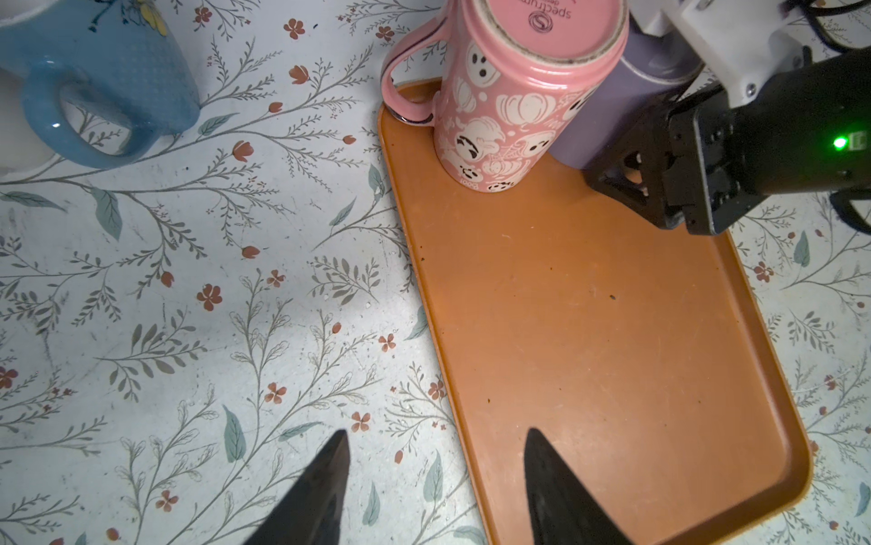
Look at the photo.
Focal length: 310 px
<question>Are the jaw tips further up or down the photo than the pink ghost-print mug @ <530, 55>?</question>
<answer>down</answer>
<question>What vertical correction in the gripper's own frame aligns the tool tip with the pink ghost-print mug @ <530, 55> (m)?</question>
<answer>0.108 m up</answer>
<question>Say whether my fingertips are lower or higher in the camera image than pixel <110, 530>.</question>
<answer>higher</answer>
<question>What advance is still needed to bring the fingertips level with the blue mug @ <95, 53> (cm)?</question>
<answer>12.6 cm</answer>
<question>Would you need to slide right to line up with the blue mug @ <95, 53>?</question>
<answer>no</answer>
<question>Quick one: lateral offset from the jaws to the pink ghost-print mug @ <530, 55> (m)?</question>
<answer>0.044 m to the right</answer>
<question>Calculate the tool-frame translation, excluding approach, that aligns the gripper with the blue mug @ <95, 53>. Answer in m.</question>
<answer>0.171 m to the left, 0.111 m up</answer>
